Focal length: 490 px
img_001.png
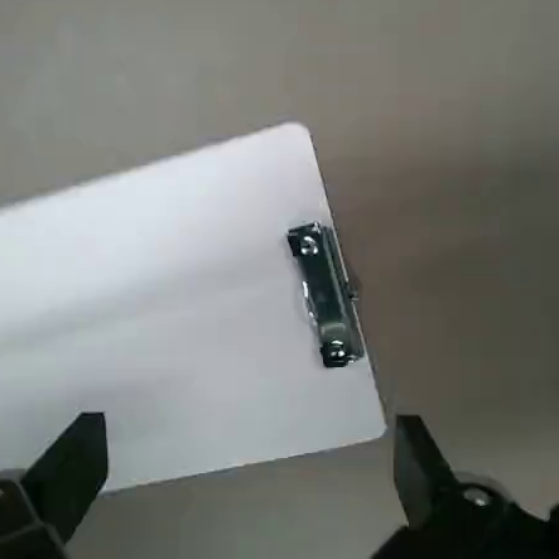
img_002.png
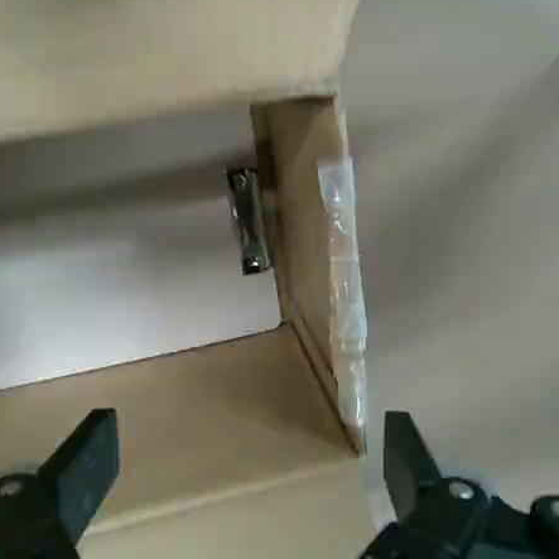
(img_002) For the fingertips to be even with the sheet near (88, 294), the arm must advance 28.0 centimetres.
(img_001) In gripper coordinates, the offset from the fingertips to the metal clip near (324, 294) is 3.4 centimetres to the right, 1.2 centimetres up and 15.5 centimetres forward.
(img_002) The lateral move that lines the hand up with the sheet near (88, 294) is 16.8 centimetres to the left.
